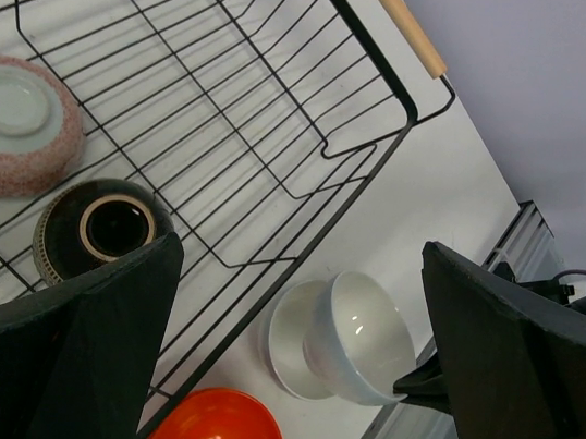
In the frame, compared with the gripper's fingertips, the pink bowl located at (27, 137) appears higher.
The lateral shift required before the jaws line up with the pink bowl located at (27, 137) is 0.213 metres to the left.
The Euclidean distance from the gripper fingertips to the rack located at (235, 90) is 0.408 metres.
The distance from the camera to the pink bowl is 0.316 metres.
